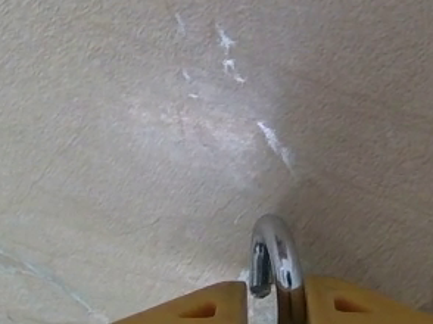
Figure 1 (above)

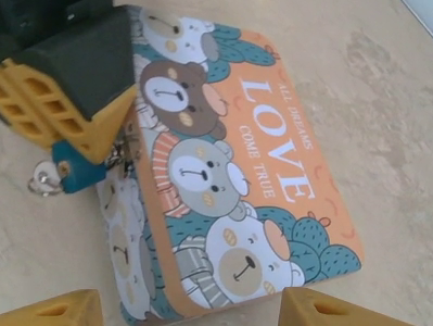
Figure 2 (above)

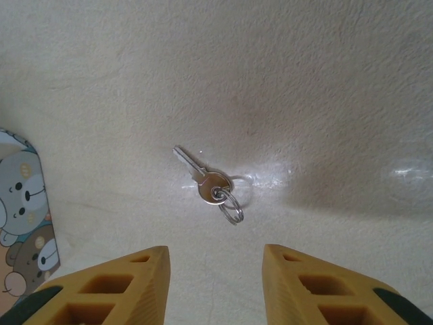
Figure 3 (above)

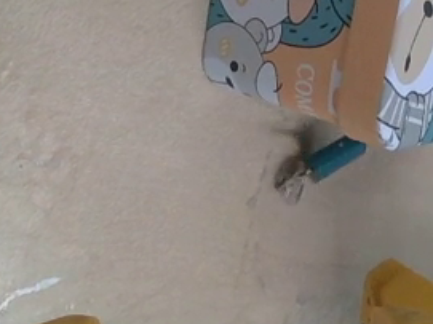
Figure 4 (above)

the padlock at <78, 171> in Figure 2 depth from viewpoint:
193 millimeters
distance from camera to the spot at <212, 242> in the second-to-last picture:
132 millimeters
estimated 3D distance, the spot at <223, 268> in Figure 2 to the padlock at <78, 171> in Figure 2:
82 millimeters
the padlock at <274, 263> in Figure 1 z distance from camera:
91 millimeters
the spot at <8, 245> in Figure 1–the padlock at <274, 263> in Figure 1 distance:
70 millimeters
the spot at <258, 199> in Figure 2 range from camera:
231 millimeters
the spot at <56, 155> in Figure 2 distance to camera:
191 millimeters
